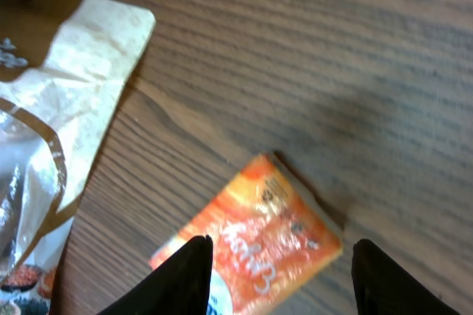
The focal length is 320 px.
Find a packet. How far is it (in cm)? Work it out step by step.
Position in the image: (273, 232)
Endpoints: (208, 206), (292, 293)
Size in the image = √((292 - 208)² + (293 - 206)²) = 121 px
Actual size ≈ 5.0 cm
Distance from the camera = focal length · actual size / size in the image = 320 · 5.0 / 121 = 13.2 cm
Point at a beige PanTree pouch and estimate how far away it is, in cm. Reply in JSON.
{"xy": [63, 37], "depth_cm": 16.3}
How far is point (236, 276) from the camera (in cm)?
12.9
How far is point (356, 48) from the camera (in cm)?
15.0
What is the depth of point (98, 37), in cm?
16.4
